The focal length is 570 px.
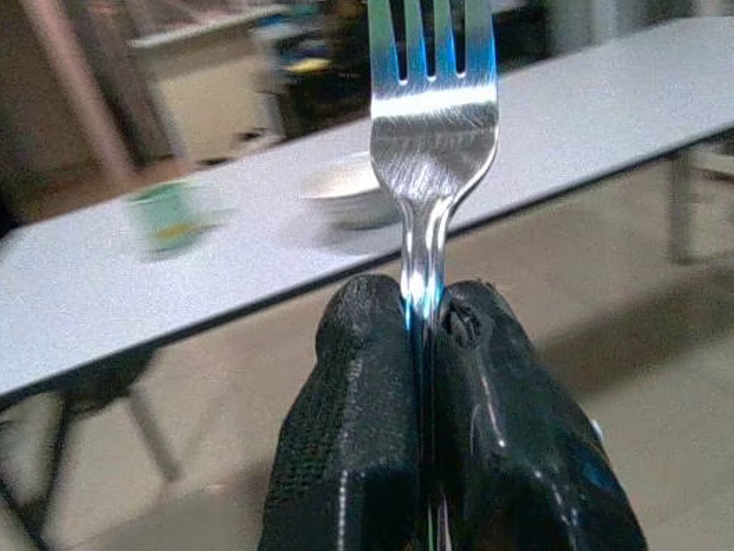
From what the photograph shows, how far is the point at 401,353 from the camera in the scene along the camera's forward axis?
75 mm

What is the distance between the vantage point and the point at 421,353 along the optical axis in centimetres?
8.4

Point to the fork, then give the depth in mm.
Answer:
[430,93], 114 mm

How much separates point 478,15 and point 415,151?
39mm

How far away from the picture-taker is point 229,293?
1.986 ft

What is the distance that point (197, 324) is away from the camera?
0.572 m

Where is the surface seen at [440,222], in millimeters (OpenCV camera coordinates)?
(15, -11, 114)

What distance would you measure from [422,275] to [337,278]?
19.33 inches

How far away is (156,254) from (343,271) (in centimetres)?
31.0

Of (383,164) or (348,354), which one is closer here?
(348,354)

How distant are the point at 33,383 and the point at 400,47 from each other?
22.58 inches

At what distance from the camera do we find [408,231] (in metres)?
0.114

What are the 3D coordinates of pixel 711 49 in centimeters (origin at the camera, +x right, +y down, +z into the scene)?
(61.8, -40.7, 99.0)

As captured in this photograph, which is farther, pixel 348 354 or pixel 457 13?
pixel 457 13

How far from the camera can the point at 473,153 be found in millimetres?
113

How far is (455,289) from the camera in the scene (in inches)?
3.62

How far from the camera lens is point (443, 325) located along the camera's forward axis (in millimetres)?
81

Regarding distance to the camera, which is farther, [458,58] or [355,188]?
[355,188]
